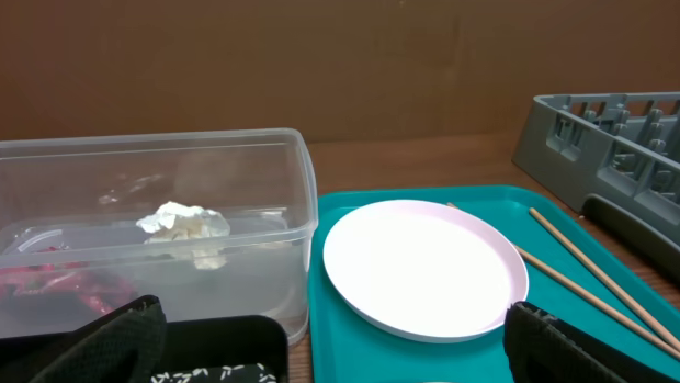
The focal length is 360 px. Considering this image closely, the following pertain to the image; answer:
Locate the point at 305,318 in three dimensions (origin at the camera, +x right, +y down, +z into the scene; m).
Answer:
(-0.028, 0.102, 0.285)

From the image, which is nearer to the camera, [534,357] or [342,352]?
[534,357]

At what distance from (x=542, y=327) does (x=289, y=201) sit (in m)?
0.354

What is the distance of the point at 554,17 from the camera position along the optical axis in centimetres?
58.8

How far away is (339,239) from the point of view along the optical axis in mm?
359

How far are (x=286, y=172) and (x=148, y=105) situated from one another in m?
0.303

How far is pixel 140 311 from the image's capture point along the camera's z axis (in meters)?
0.084

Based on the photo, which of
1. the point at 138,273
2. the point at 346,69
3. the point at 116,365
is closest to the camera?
the point at 116,365

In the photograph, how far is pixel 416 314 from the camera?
0.296m

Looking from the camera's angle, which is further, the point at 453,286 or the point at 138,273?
the point at 453,286

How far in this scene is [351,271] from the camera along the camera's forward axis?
33.2cm

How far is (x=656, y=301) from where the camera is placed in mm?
308

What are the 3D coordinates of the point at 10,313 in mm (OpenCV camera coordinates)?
(-212, 78, 225)

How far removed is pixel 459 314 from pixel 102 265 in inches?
10.39

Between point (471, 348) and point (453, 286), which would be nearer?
point (471, 348)

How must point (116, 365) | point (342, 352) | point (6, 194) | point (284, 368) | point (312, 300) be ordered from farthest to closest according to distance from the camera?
1. point (6, 194)
2. point (312, 300)
3. point (342, 352)
4. point (284, 368)
5. point (116, 365)

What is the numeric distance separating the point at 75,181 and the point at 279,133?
8.70 inches

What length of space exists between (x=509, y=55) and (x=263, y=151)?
474 millimetres

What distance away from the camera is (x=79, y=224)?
0.388m

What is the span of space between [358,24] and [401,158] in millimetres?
215

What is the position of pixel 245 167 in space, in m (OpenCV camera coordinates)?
(-0.104, -0.027, 0.391)

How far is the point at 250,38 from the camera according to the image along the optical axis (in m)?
0.523

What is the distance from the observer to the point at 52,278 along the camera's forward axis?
21.8 cm
